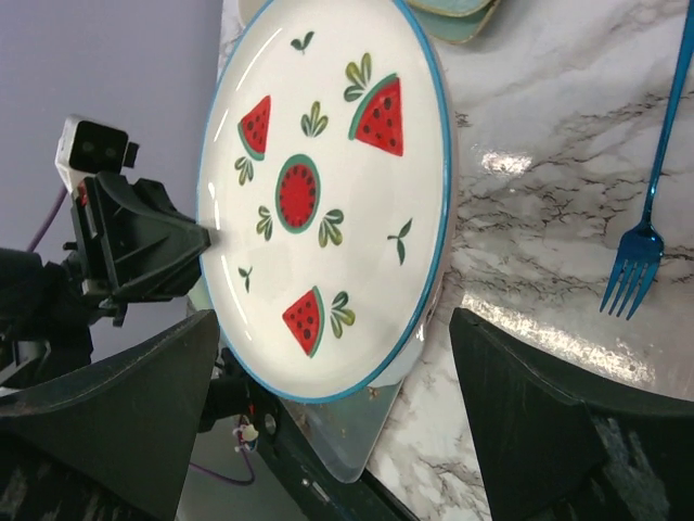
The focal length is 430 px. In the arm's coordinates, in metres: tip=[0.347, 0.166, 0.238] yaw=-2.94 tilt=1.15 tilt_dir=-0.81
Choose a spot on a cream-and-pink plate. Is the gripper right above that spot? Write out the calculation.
Cream-and-pink plate: at (326, 189)
Going straight down, the gripper lands at: (371, 315)
Offset right in the picture ≈ -0.032 m
Offset up in the picture ≈ 0.052 m
Picture right, in the arm's axes = (cos(yaw), sin(yaw)) = (cos(-2.94), sin(-2.94)) = (-0.980, -0.200)
Picture up, in the arm's axes = (-sin(yaw), cos(yaw)) = (0.200, -0.980)
Move = offset right × picture right + offset up × picture up = -0.032 × (-0.980, -0.200) + 0.052 × (0.200, -0.980) = (0.042, -0.045) m
Target = tip + move = (0.347, 0.166) + (0.042, -0.045) = (0.389, 0.121) m
Length of the move = √(0.042² + (-0.045)²) = 0.062 m
Lined up (within 0.02 m)? 0.062 ≥ 0.02, so no
